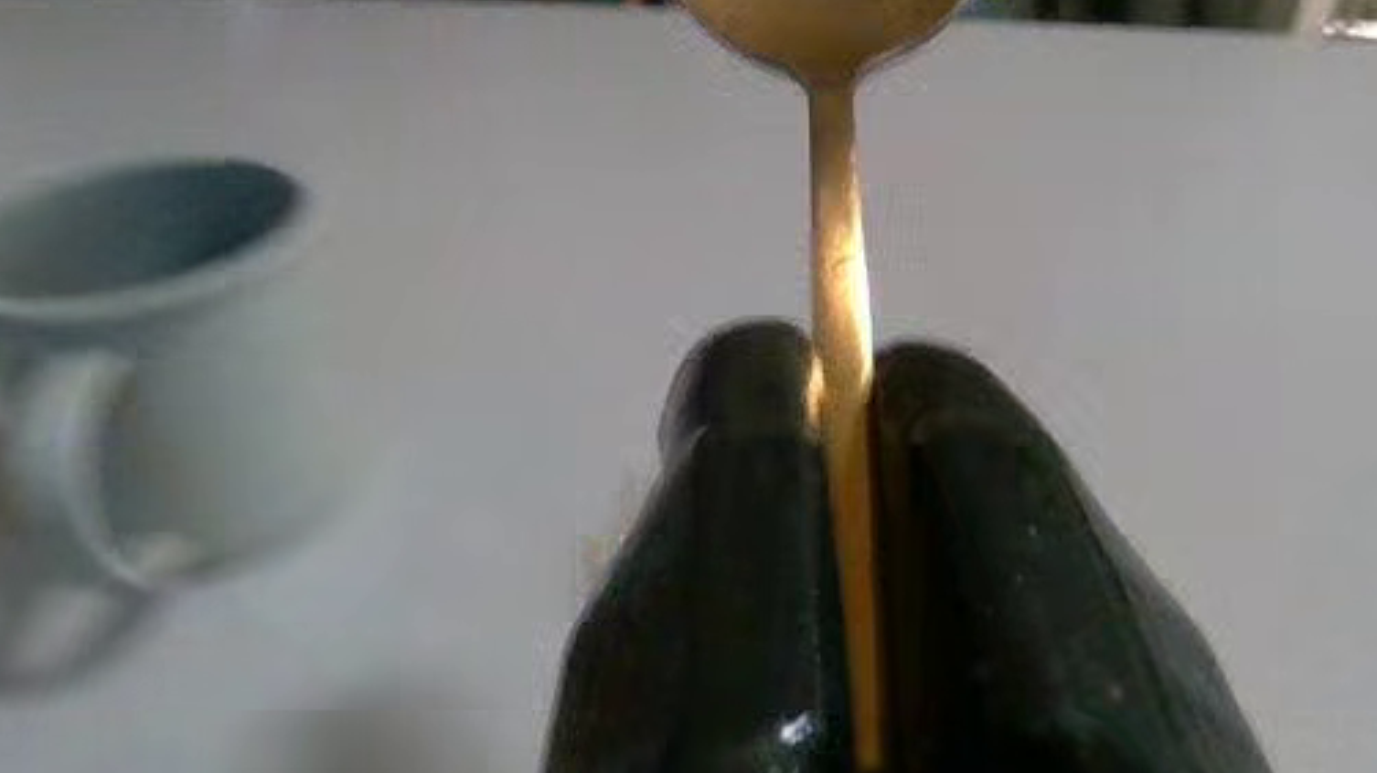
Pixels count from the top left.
Considering the gripper fingers open to 3 cm, is the cup too wide to fit between them?
[A] Yes
[B] No
[A]
To place the cup at the horizontal centre of the image, should we move it left or right?
[A] right
[B] left
[A]
